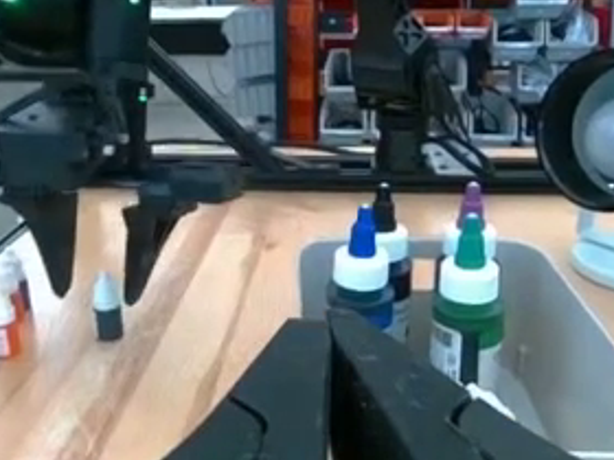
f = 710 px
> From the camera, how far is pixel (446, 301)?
I'd estimate 0.347m.
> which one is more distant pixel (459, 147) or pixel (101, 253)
Farther: pixel (459, 147)
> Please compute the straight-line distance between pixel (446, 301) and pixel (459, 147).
It comes to 0.457m.
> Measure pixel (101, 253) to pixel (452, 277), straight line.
About 0.367m, straight-line.
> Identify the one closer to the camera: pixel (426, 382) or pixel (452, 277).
The nearer one is pixel (426, 382).
